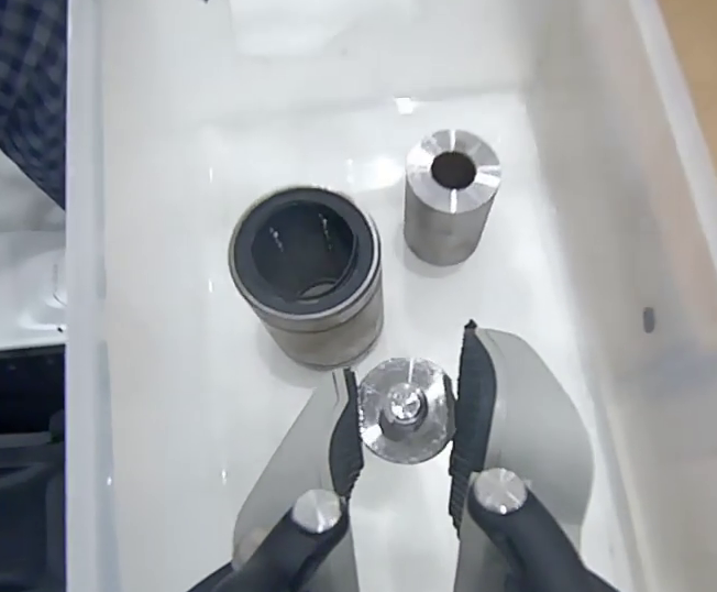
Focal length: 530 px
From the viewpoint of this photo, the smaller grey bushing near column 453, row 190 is 211mm away.
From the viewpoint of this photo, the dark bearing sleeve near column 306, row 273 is 235mm away.
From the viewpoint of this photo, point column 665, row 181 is 168mm away.
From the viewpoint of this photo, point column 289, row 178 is 278mm away.
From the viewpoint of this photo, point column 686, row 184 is 157mm away.
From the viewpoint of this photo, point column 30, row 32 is 469mm away.
